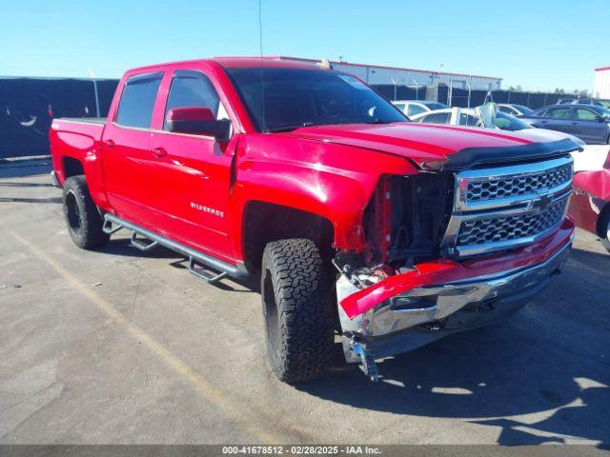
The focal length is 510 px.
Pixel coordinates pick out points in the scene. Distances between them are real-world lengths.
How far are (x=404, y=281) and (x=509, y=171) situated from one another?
844mm

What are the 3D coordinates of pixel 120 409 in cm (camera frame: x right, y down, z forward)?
(-109, 107, 300)

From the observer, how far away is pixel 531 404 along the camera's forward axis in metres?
2.98

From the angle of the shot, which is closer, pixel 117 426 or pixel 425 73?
pixel 117 426

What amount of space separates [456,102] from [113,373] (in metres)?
28.1

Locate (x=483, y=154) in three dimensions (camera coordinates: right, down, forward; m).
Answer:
(0.90, -0.37, 2.56)

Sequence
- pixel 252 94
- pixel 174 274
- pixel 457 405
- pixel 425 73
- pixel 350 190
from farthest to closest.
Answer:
pixel 425 73 → pixel 174 274 → pixel 252 94 → pixel 457 405 → pixel 350 190

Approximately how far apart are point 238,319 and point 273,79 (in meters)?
1.94

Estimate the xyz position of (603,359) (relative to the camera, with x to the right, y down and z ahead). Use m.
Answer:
(2.04, 0.89, 3.47)

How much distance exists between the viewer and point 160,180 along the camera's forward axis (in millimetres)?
4250

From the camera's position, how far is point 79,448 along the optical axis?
267 centimetres

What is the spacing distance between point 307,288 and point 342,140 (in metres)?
0.88

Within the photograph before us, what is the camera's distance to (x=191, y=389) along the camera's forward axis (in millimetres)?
3197

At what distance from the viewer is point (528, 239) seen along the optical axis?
2.93 m

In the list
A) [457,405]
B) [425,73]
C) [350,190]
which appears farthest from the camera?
[425,73]

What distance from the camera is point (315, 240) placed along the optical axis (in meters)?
3.40

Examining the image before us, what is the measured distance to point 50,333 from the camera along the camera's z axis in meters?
3.99

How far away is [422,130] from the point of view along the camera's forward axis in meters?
3.25

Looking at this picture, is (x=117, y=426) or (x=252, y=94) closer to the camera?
(x=117, y=426)

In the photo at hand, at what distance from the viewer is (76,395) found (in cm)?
315

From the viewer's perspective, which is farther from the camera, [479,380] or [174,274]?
[174,274]

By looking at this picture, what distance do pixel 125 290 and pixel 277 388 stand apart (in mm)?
2303

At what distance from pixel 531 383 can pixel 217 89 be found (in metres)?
2.94
